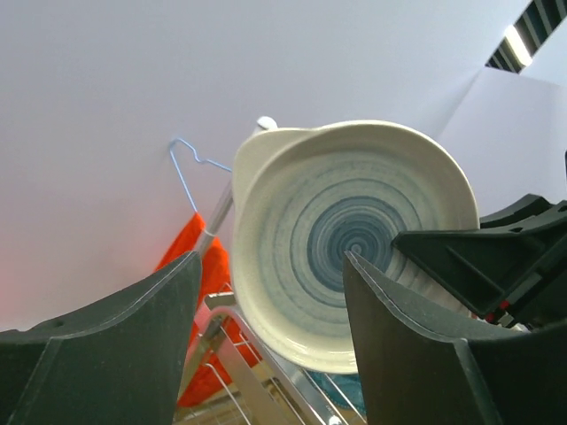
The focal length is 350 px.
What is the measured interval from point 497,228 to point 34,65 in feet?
1.89

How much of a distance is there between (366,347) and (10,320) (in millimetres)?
762

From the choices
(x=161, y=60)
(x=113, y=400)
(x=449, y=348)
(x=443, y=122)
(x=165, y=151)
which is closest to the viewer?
(x=449, y=348)

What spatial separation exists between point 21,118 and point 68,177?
108 mm

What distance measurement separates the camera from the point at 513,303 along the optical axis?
0.773 ft

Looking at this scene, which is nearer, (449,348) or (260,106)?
(449,348)

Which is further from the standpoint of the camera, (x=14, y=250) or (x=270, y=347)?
(x=14, y=250)

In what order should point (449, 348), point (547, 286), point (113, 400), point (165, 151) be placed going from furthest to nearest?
point (165, 151), point (547, 286), point (113, 400), point (449, 348)

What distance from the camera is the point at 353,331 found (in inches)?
5.11

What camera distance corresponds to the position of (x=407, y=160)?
244mm

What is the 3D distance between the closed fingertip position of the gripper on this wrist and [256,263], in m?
0.09

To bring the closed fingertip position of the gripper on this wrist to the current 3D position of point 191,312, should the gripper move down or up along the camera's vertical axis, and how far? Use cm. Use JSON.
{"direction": "down", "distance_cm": 1.8}

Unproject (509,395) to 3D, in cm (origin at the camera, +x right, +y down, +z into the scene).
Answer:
(2.9, 2.3, 4.5)

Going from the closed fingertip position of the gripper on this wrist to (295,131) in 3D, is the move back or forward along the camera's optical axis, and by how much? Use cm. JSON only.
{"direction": "forward", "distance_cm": 6.8}

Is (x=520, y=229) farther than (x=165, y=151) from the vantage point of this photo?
No

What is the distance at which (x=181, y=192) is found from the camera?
26.65 inches

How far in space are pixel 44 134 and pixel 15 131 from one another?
3.4 centimetres

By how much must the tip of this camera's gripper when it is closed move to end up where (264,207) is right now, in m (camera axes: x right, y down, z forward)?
(-0.008, -0.025, 0.081)

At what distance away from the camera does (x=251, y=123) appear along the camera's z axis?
0.67 meters

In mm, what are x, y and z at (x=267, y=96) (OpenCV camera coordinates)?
(-34, -230, 660)

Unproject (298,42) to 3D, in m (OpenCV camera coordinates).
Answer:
(0.022, -0.320, 0.632)

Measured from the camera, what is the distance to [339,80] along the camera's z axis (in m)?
0.72

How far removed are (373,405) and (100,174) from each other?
605mm

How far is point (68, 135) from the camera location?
0.53 m

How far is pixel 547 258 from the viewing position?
8.87 inches

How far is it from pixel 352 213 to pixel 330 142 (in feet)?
0.19

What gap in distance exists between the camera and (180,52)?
1.784 feet
